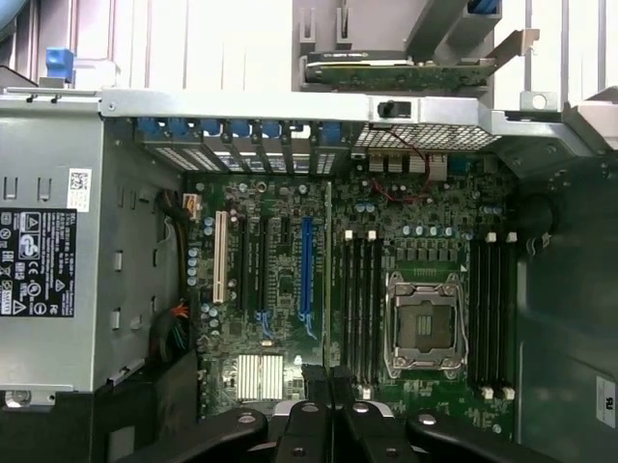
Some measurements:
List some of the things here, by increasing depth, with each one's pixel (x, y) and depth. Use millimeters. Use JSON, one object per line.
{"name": "blue plastic part", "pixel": [59, 62], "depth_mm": 229}
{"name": "blue plastic part", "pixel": [150, 126], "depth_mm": 252}
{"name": "blue plastic part", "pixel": [212, 127], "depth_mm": 252}
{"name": "blue plastic part", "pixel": [240, 128], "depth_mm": 252}
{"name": "blue plastic part", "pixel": [179, 127], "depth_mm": 252}
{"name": "blue plastic part", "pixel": [270, 129], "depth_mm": 252}
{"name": "blue plastic part", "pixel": [330, 132], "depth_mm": 253}
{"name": "blue plastic part", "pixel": [262, 318], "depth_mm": 355}
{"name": "blue plastic part", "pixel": [305, 313], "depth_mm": 356}
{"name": "blue plastic part", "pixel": [457, 165], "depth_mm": 366}
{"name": "green motherboard", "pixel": [400, 281], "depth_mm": 368}

